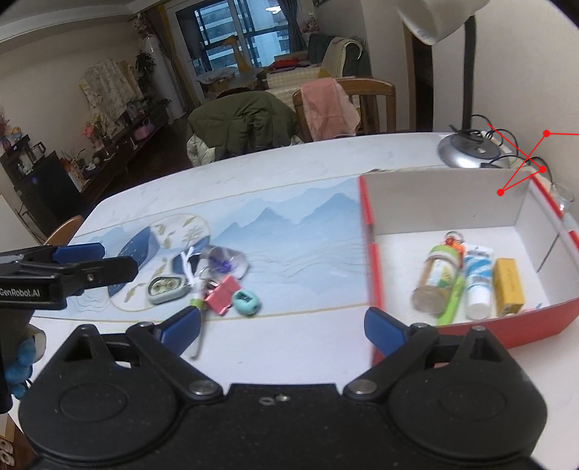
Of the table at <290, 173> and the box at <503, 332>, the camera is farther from the table.
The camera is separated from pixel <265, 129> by 1.21 m.
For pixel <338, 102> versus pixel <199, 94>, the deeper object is pixel <199, 94>.
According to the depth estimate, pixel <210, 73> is 2.84 m from the camera.
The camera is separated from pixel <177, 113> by 4.07 m.
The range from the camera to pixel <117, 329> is 0.38 m.
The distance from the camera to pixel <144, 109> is 3.46 m.
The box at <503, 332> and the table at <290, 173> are 0.49 m apart.
